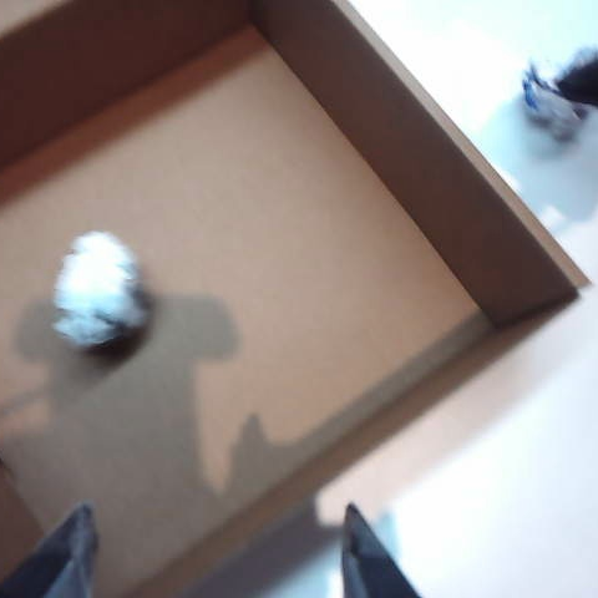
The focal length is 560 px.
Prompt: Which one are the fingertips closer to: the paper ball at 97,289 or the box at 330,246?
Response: the paper ball

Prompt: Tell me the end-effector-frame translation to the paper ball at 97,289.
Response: 0.058 m left, 0.021 m down and 0.124 m forward

